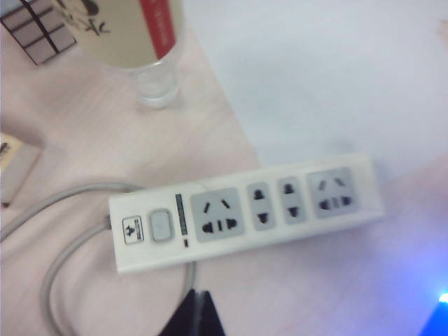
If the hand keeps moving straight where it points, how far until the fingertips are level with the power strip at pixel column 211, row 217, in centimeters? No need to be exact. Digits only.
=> 12
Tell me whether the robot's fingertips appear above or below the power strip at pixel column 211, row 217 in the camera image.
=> below
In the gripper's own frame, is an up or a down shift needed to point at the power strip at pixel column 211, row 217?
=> down
